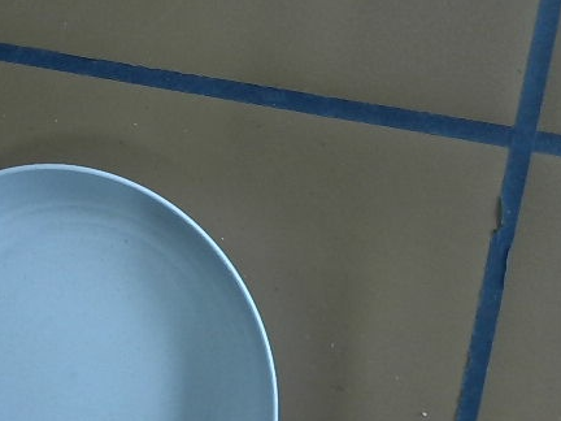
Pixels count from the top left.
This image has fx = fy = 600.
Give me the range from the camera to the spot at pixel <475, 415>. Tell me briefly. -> About 11.9 inches.
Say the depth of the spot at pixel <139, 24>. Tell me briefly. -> Estimated at 12.2 inches.
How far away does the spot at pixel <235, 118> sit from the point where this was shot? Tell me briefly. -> The camera is 12.1 inches from the spot at pixel <235, 118>.
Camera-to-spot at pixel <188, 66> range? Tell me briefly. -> Close to 12.1 inches.
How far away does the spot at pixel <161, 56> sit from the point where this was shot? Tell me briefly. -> The spot at pixel <161, 56> sits about 12.2 inches away.
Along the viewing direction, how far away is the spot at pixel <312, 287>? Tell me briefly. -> I'd estimate 12.1 inches.
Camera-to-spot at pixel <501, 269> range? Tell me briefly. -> Around 11.5 inches.
